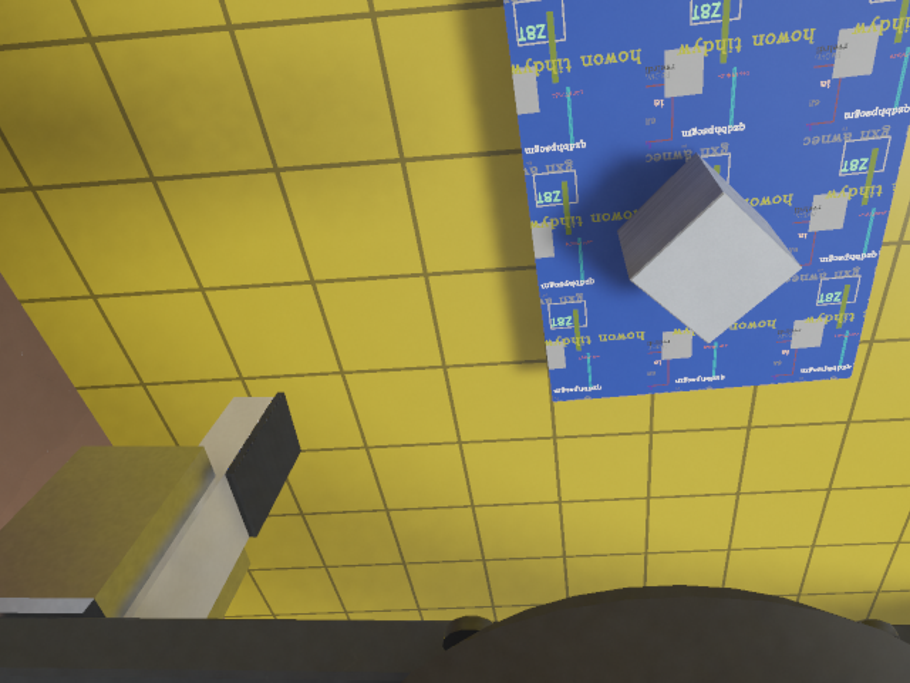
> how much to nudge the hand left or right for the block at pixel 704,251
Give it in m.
right by 0.042 metres
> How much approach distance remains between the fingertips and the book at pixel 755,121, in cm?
15.1 centimetres
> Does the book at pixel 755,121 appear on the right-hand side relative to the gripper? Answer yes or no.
yes
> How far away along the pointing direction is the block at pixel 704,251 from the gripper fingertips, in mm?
110 millimetres
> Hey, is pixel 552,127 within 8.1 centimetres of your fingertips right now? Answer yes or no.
no
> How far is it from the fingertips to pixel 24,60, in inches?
10.9 inches
